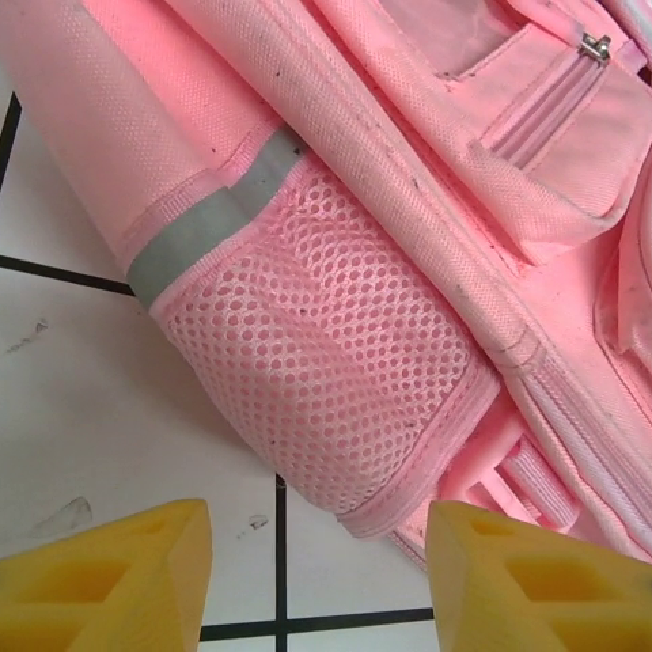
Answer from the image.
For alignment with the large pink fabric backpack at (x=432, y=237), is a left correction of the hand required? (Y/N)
N

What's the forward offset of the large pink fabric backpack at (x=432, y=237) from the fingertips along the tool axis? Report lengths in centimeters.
4.3 cm

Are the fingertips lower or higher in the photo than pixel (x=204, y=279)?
lower

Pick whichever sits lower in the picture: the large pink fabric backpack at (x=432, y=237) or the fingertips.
the fingertips

